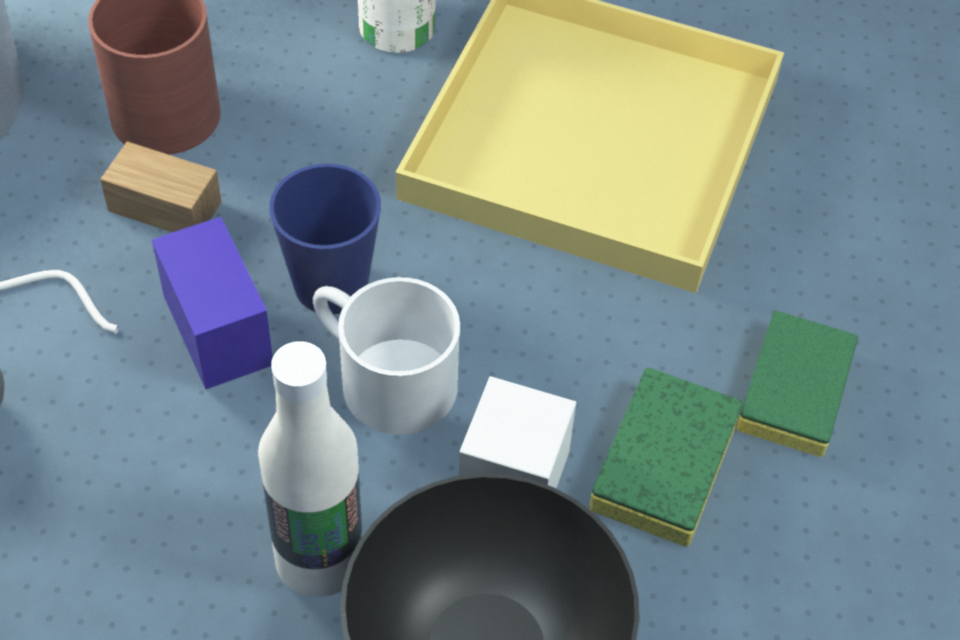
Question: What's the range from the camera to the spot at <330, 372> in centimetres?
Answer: approx. 117.2 centimeters

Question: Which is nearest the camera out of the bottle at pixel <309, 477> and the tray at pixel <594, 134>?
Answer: the bottle

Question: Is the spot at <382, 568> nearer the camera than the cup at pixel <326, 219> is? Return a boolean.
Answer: true

